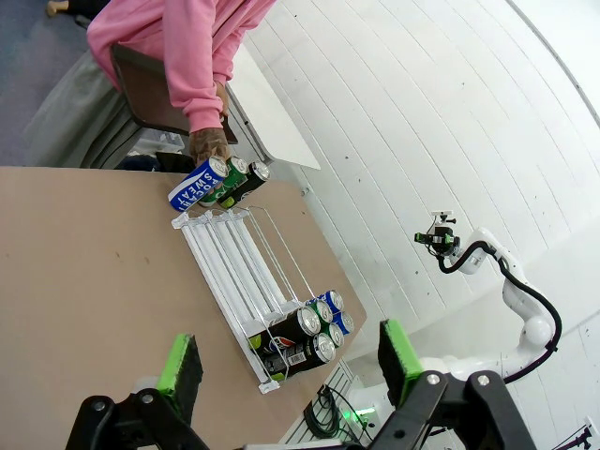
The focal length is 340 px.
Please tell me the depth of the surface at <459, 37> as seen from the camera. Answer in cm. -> 182.0 cm from the camera.
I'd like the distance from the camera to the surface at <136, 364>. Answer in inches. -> It's roughly 16.5 in from the lens.
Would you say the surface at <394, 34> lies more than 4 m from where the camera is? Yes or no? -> no
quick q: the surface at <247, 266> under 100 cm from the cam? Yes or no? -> yes
